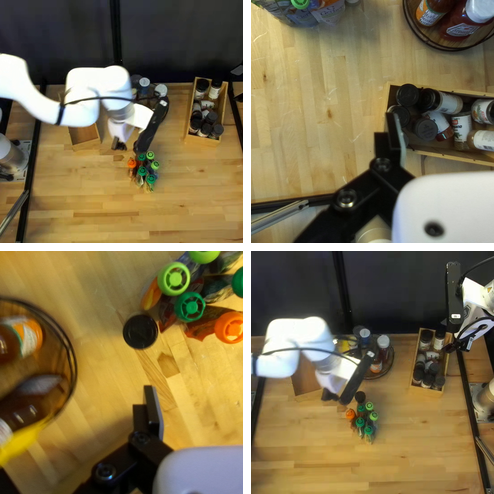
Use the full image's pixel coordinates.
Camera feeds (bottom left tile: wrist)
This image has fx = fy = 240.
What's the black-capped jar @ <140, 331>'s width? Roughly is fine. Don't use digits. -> four centimetres
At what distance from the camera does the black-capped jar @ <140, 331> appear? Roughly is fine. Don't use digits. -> twenty-nine centimetres
